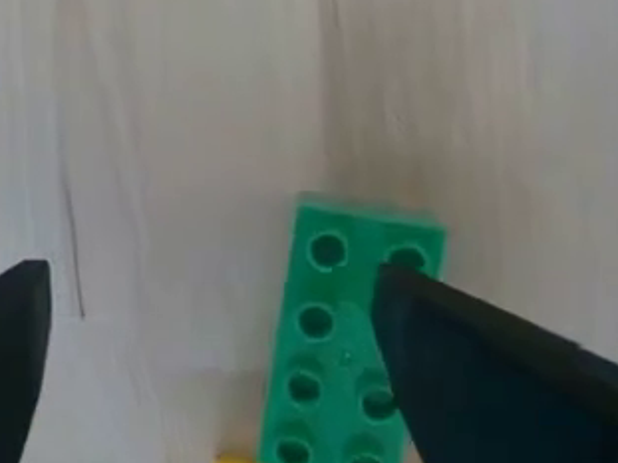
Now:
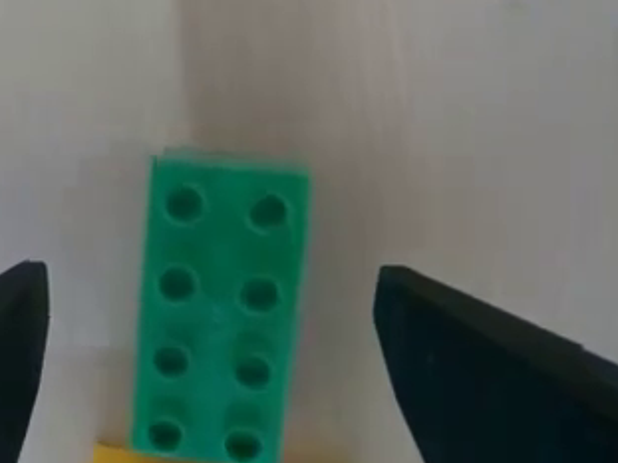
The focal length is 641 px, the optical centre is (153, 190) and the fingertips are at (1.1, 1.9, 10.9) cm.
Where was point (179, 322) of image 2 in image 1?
[315, 356]
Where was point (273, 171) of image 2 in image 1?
[412, 225]
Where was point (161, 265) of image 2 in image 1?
[301, 303]
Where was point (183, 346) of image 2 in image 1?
[317, 377]
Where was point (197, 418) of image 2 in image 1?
[323, 442]
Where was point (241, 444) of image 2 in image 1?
out of view
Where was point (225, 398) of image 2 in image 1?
[351, 426]
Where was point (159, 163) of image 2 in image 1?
[304, 210]
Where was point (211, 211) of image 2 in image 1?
[352, 258]
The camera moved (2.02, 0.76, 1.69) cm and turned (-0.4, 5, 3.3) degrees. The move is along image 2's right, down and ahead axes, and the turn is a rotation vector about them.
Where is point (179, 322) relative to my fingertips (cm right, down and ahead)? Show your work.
In image 1: (315, 356)
Lens distortion: small
With the camera's turn undone = (315, 356) rotated by (0.4, -5, -3.3) degrees = (265, 340)
Disparity in x = 265 - 179 = 86 px
Pixels from centre = 265 - 153 = 112 px
Depth = (focal length · move right - pixels from centre · move ahead) / disparity = (641 · 2.02 - 112 · 1.69) / 86 = (1294.82 - 189.28) / 86 = 1105.54 / 86 = 12.9 cm
Right of the camera = (x - centre x) · depth / focal length = (179 - 153) · 12.9 / 641 = 0.5 cm
Down from the camera = (y - centre y) · depth / focal length = (322 - 190) · 12.9 / 641 = 2.7 cm
Offset = (right, down, depth) - fingertips = (0.5, 2.7, 12.9) - (1.1, 1.9, 10.9) = (-0.6, 0.8, 2.0) cm
Is that point where the fingertips would close? maybe
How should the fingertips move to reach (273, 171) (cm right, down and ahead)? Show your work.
In image 1: (412, 225)
Lens distortion: small
With the camera's turn undone = (412, 225) rotated by (0.4, -5, -3.3) degrees = (350, 207)
Disparity in x = 350 - 273 = 77 px
Pixels from centre = 350 - 153 = 197 px
Depth = (focal length · move right - pixels from centre · move ahead) / disparity = (641 · 2.02 - 197 · 1.69) / 77 = (1294.82 - 332.93) / 77 = 961.89 / 77 = 12.5 cm
Right of the camera = (x - centre x) · depth / focal length = (273 - 153) · 12.5 / 641 = 2.3 cm
Down from the camera = (y - centre y) · depth / focal length = (171 - 190) · 12.5 / 641 = -0.4 cm
Offset = (right, down, depth) - fingertips = (2.3, -0.4, 12.5) - (1.1, 1.9, 10.9) = (1.2, -2.3, 1.6) cm
Is that point where the fingertips would close? no
